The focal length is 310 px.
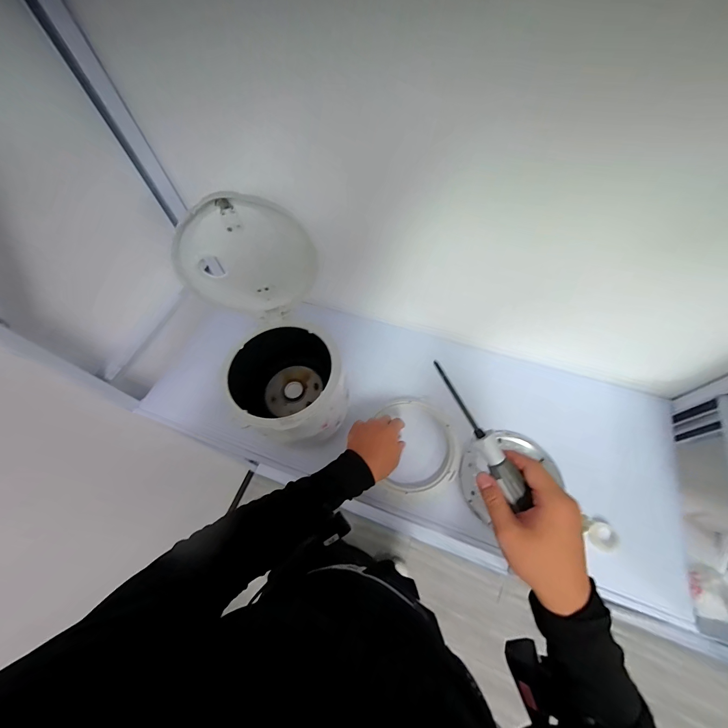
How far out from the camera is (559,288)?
2.328 ft

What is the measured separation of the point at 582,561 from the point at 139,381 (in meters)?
0.847

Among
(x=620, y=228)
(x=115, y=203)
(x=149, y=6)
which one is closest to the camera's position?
(x=149, y=6)

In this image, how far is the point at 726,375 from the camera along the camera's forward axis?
54.5cm

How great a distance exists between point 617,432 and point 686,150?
514mm

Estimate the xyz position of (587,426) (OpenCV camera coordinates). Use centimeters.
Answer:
(49.3, 13.7, 67.7)

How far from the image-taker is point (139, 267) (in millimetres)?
791

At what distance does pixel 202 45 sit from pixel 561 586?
3.243 feet

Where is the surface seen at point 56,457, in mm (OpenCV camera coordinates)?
(-332, 101, 330)

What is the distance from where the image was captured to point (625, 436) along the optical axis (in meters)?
0.631

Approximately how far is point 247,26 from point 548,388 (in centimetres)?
101.4

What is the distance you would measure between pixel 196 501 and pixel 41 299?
0.455 meters

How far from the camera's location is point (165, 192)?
0.628 meters

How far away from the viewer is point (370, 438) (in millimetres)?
525

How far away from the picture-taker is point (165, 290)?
878 mm

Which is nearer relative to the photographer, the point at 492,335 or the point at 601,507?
the point at 601,507

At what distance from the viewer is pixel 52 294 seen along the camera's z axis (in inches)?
22.81

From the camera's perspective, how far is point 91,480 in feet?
1.238

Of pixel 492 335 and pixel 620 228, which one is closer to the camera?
pixel 620 228

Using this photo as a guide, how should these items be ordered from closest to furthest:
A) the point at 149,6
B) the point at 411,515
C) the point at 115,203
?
1. the point at 149,6
2. the point at 115,203
3. the point at 411,515

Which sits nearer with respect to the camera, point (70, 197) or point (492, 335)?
point (70, 197)

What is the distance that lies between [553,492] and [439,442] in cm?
32.8

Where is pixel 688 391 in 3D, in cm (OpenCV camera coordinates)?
(64.5, 5.5, 60.8)
